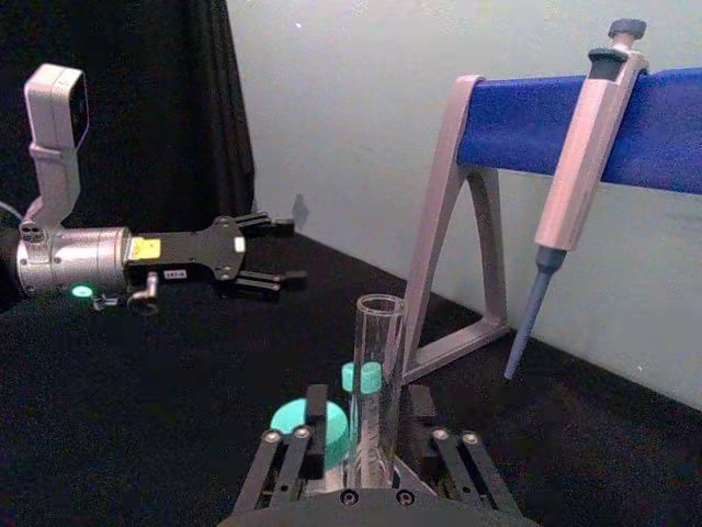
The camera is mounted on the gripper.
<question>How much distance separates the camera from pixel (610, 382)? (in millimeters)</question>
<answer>403</answer>
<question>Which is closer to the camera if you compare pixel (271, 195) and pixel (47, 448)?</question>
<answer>pixel (47, 448)</answer>
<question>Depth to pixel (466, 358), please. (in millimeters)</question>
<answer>452</answer>
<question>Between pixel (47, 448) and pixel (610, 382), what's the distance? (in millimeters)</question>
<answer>494</answer>
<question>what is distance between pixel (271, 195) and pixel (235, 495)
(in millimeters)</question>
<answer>742</answer>
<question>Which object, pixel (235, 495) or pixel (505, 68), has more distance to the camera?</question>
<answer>pixel (505, 68)</answer>
